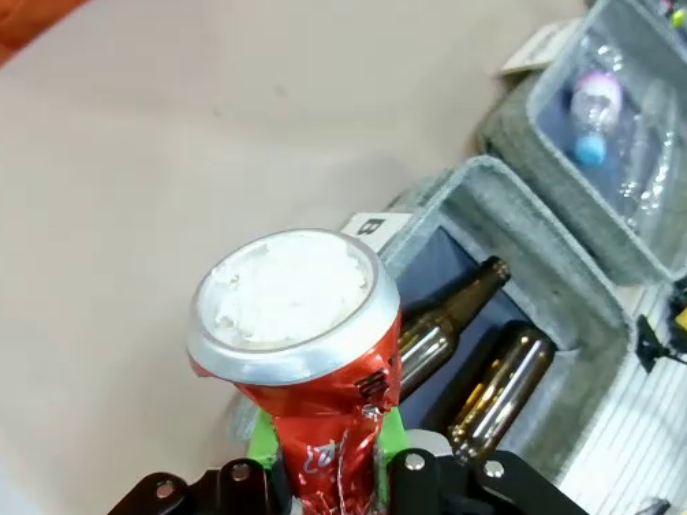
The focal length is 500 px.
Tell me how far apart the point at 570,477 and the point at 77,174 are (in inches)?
27.11

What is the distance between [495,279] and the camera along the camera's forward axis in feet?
1.277

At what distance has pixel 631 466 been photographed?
629 mm

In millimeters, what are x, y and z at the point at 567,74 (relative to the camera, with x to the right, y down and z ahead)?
(260, -212, 507)

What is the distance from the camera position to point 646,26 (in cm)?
46.7

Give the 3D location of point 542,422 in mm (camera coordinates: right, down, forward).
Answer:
(183, 147, 409)

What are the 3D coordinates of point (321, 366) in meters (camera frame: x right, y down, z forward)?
(-0.004, 0.022, 0.097)

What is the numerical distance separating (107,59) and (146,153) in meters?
0.099

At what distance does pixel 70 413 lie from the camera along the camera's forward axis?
31.3 centimetres

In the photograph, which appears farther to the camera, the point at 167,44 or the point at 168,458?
the point at 167,44

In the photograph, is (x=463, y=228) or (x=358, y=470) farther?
(x=463, y=228)

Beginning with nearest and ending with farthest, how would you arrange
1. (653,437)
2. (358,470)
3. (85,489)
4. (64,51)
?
1. (358,470)
2. (85,489)
3. (64,51)
4. (653,437)

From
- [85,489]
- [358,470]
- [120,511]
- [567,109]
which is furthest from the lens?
[567,109]

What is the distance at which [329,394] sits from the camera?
0.348ft

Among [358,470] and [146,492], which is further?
[358,470]

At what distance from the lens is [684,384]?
687 millimetres

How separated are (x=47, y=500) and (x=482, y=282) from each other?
38.0cm

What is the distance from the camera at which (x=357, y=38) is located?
439 mm

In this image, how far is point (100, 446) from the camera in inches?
12.42

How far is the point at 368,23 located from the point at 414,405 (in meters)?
0.352

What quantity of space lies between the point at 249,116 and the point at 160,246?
13.0 cm

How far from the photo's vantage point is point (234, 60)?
39.9 centimetres

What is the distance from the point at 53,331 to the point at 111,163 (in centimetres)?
13.7
